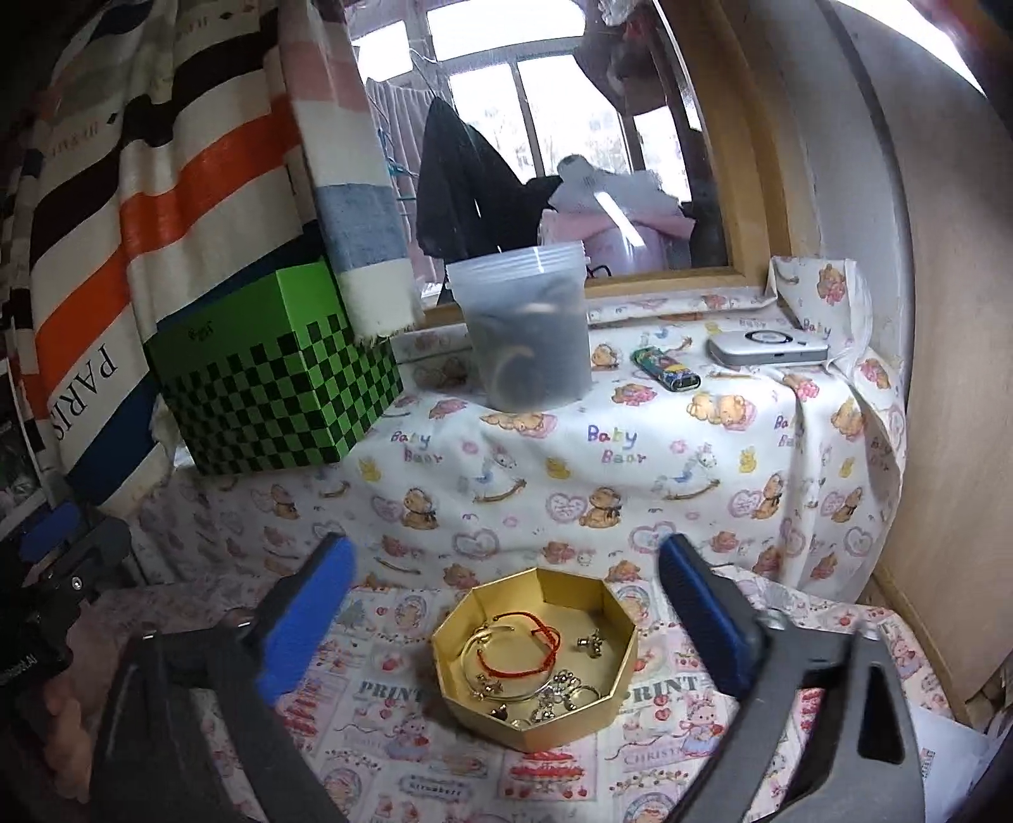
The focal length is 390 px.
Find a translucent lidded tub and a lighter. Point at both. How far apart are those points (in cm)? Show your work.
Translucent lidded tub: pixel (526, 330), depth ~ 23.1 cm
Lighter: pixel (665, 371), depth ~ 24.9 cm
Gap across the image ~ 9.9 cm
Depth gap = 24.9 - 23.1 = 1.8 cm
Total distance = sqrt(gap across the image**2 + depth gap**2) = sqrt(9.9**2 + 1.8**2) = 10.1 cm
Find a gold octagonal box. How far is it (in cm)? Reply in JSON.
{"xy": [602, 681], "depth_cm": 19.9}
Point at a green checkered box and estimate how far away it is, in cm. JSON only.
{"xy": [279, 393], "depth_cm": 22.3}
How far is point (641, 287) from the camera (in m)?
0.330
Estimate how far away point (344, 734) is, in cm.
17.9
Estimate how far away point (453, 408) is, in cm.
27.5
